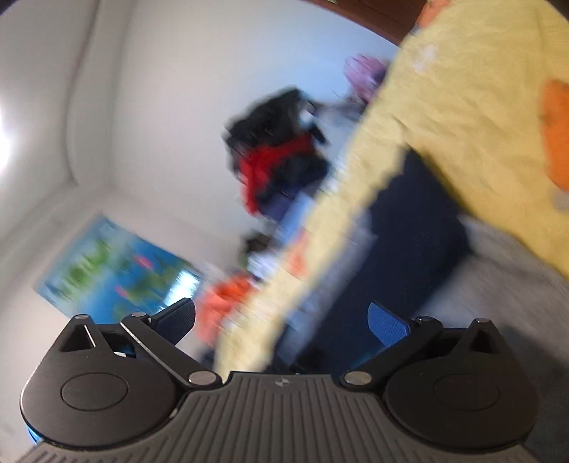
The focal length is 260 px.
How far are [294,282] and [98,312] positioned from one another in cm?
230.3

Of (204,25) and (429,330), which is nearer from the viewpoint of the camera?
(429,330)

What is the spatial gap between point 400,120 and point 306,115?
153.7 centimetres

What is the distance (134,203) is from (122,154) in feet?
2.07

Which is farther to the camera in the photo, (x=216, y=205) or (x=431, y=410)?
(x=216, y=205)

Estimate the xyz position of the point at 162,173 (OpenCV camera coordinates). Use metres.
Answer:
(-1.329, -0.722, 2.715)

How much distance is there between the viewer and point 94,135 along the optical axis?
226.8cm

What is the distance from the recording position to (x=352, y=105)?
160.6cm

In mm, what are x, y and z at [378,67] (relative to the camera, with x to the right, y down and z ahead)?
(688, -1191, 1484)

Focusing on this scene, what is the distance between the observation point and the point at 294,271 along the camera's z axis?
51.6cm

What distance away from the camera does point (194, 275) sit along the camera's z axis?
267.0 centimetres

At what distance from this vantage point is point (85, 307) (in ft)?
6.25

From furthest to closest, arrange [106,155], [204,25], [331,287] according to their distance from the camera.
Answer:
[106,155] > [204,25] > [331,287]

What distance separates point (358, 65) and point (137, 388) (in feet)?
6.36

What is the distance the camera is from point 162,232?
284.3 centimetres

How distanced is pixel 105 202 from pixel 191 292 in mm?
1625

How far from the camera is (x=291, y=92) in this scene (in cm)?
190.7

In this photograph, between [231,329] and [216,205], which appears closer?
[231,329]

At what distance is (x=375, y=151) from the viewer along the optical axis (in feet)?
1.17

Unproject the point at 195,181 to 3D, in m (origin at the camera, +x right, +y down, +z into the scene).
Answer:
(-0.908, -0.605, 2.702)

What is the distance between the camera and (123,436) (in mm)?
32

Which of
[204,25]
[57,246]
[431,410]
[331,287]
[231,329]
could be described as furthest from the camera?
[57,246]

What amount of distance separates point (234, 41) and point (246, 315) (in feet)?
7.04
